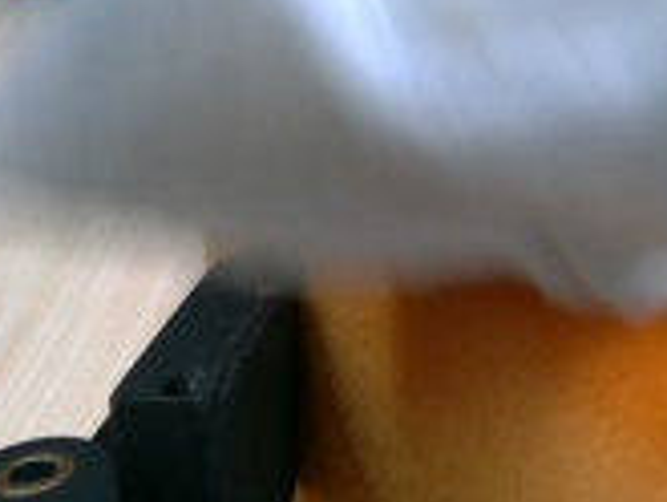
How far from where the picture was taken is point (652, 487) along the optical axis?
7.4 cm

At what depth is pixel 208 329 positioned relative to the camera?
0.261 ft

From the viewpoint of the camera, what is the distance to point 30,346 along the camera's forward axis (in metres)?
0.205

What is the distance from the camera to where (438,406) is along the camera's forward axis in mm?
77

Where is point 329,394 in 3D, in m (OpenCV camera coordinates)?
(0.000, 0.014, 0.084)

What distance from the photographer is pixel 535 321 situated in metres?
0.074

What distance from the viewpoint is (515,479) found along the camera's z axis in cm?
8.2

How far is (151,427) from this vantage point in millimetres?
70

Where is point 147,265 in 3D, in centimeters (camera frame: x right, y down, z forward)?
(-4.3, 0.3, 21.8)

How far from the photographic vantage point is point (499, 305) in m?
0.074

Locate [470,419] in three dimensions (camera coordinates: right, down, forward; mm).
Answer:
(12, 15, 77)

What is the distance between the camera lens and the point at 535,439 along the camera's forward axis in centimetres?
7.5
